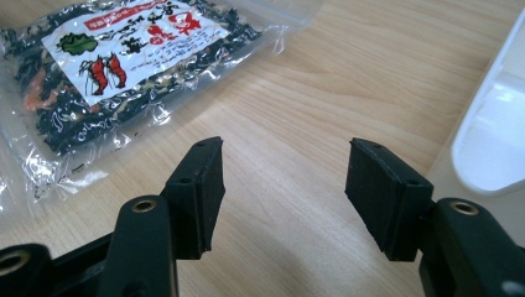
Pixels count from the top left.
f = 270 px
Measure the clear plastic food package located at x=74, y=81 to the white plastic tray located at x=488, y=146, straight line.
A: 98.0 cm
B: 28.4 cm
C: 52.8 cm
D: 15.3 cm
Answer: B
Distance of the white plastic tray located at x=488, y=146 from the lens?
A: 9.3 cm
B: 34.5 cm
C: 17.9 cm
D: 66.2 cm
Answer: C
